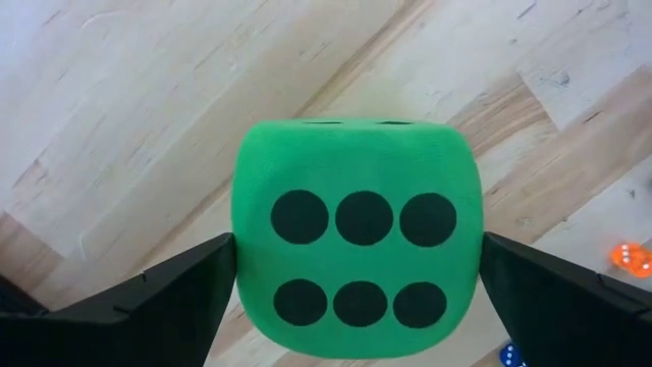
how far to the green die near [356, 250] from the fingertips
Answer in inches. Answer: approx 0.5 inches
